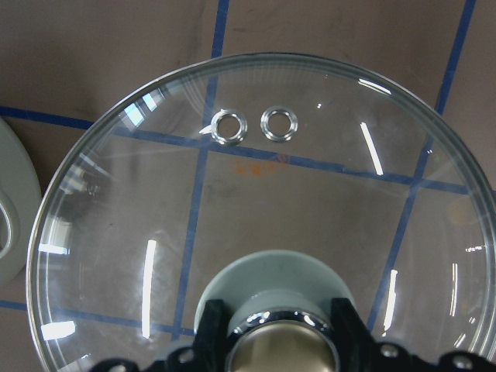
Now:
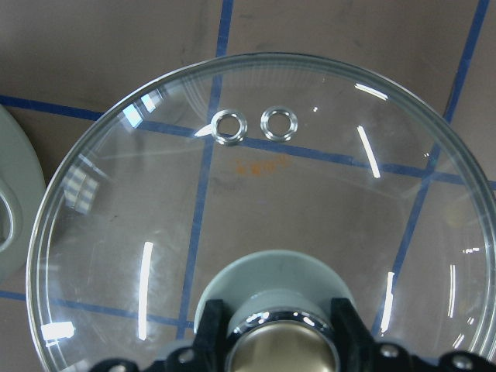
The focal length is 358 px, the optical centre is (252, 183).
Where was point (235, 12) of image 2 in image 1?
[228, 25]
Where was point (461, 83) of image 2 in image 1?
[446, 94]
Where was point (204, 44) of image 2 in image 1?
[198, 56]
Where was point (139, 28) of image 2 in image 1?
[135, 40]
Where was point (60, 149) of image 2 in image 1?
[56, 158]
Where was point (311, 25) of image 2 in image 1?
[302, 39]
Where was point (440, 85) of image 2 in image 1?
[426, 96]
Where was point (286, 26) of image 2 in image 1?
[278, 39]
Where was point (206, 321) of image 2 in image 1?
on the gripper
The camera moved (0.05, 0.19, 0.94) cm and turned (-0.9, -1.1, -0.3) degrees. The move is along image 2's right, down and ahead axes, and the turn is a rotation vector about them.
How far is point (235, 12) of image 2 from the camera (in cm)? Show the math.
Match in image 1: (228, 25)
Lens distortion: small
Corrected for the turn = (228, 25) rotated by (0.9, 1.1, 0.3) degrees = (236, 18)
Disparity in y = 18 - 12 = 6 px, too small to triangulate
Depth ~ 33.9 cm
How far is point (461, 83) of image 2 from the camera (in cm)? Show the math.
Match in image 1: (446, 94)
Lens distortion: small
Corrected for the turn = (446, 94) rotated by (0.9, 1.1, 0.3) degrees = (456, 88)
Disparity in x = 456 - 461 = -5 px, too small to triangulate
Depth ~ 35.4 cm
